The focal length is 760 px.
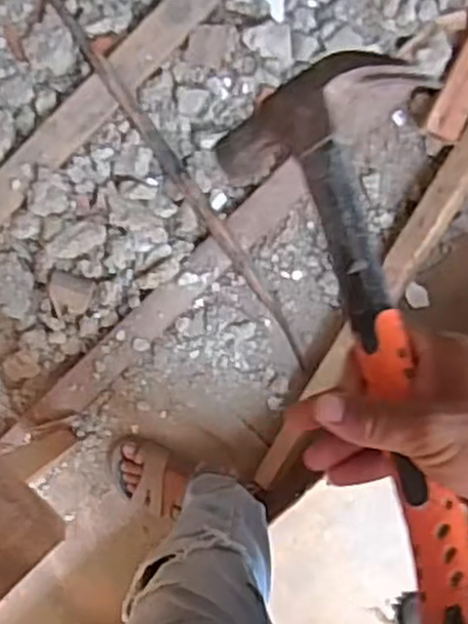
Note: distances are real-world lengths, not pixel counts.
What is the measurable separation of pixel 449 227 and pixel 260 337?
1.114 feet

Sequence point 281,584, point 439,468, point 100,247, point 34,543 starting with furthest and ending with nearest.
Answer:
1. point 100,247
2. point 281,584
3. point 439,468
4. point 34,543

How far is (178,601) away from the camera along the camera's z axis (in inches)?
25.16

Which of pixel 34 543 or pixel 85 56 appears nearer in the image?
pixel 34 543

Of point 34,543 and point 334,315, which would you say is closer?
point 34,543

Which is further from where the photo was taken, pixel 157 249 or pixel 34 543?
pixel 157 249

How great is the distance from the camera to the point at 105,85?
1188mm

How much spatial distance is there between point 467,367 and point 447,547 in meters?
0.084

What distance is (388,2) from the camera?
1.228 metres

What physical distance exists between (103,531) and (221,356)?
34.1cm

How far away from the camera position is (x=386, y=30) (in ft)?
4.038

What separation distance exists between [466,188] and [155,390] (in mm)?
573

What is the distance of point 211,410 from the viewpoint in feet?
3.946

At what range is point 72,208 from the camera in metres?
1.159

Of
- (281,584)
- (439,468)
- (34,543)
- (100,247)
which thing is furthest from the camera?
(100,247)

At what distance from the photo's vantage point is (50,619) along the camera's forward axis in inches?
45.97

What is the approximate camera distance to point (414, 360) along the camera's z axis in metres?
0.383

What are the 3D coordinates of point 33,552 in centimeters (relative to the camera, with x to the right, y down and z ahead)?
(-8.8, 10.6, 31.7)

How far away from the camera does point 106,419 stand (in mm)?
1178

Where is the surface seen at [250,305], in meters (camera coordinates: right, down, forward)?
(0.025, -0.008, 1.210)

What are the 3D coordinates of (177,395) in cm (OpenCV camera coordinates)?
(-9.1, 13.4, 119.6)

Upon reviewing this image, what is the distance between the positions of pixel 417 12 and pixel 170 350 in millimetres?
626

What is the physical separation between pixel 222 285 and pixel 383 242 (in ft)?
0.865
